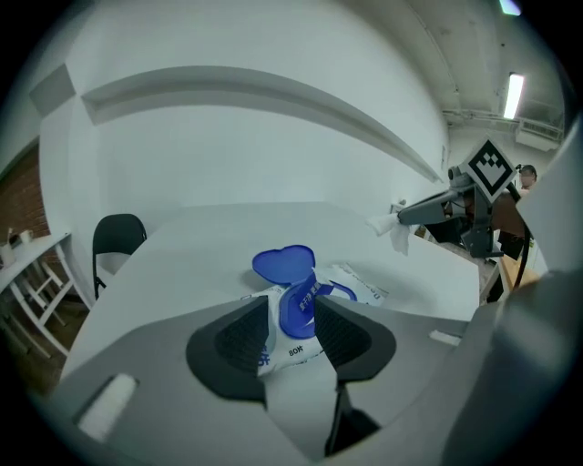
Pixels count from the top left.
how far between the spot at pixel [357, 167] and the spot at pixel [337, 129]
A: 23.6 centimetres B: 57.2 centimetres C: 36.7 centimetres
C: 36.7 centimetres
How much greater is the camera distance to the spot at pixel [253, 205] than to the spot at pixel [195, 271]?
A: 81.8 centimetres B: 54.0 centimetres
B: 54.0 centimetres
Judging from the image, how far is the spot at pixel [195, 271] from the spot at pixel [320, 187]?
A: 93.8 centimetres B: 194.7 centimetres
A: 93.8 centimetres
